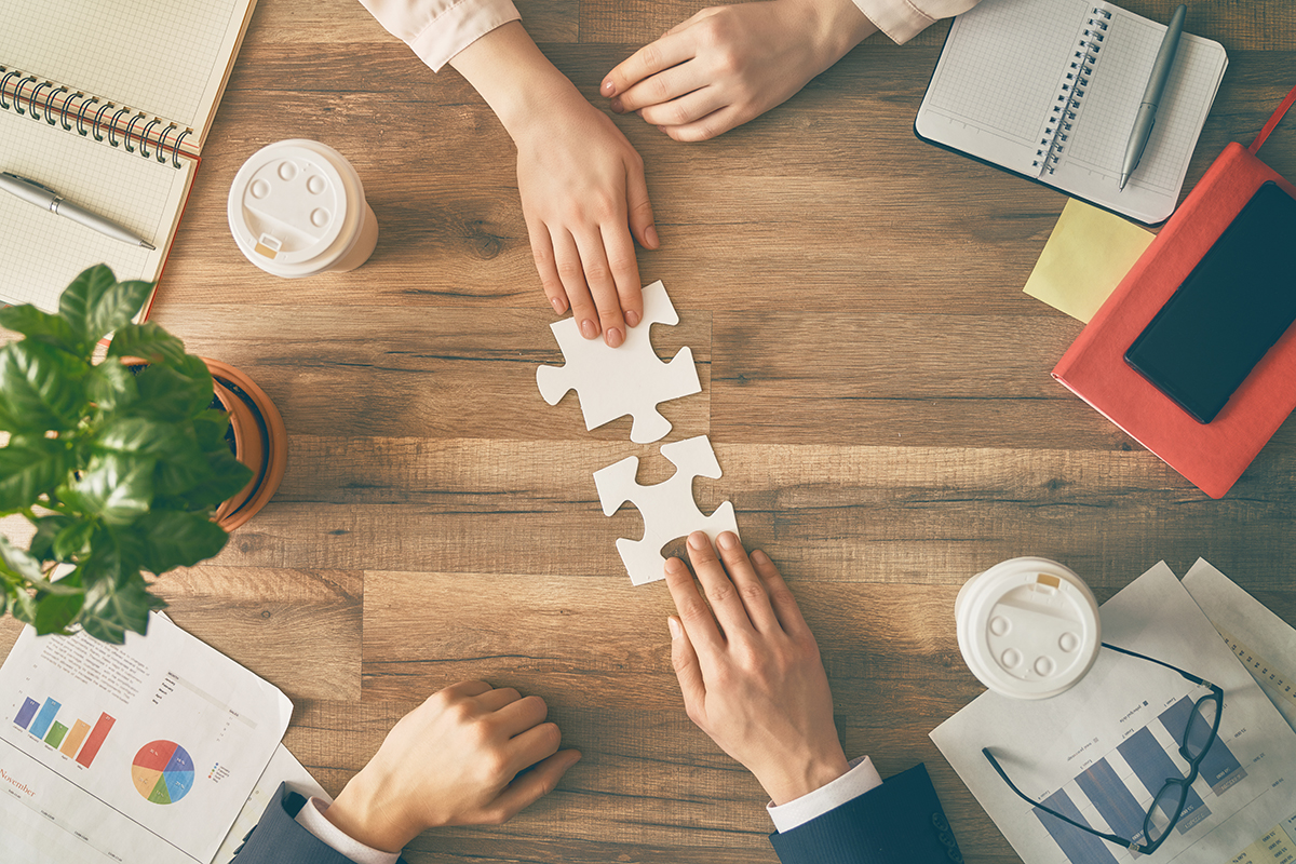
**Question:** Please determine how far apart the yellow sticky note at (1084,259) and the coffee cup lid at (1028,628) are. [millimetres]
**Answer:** 239 mm

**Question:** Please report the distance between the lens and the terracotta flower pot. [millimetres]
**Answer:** 516 mm

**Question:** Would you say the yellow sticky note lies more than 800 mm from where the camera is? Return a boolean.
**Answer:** false

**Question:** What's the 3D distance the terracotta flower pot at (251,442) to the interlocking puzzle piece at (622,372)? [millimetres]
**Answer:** 229 mm

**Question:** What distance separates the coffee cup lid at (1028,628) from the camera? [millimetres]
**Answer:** 523 mm

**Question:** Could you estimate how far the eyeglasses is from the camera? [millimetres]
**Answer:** 554 mm

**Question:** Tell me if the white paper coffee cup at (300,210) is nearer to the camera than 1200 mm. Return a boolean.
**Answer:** true

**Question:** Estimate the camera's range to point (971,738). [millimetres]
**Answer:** 564 mm

